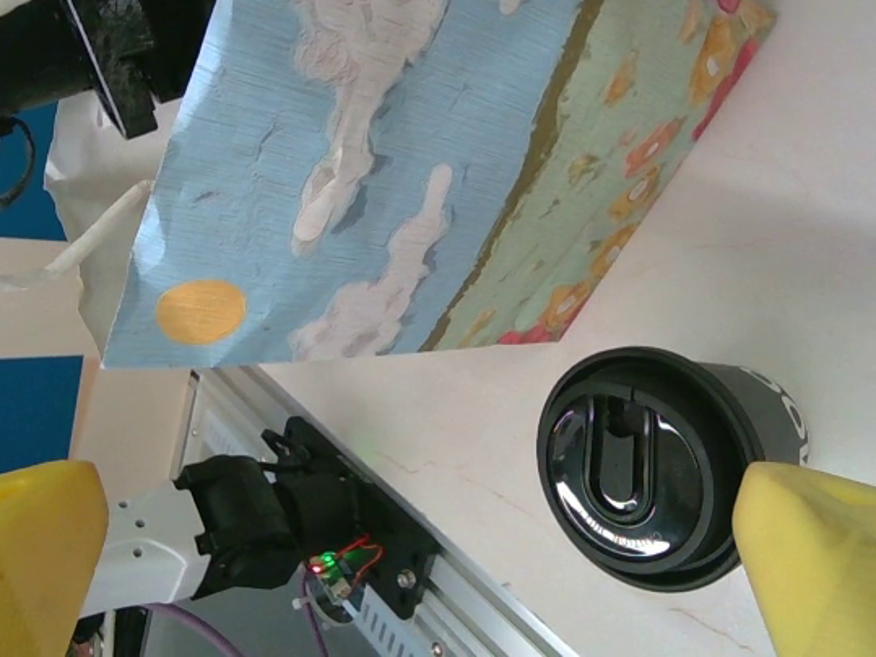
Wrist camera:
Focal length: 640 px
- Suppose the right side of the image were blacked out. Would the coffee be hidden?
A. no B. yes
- B.
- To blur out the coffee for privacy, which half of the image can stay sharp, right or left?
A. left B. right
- A.
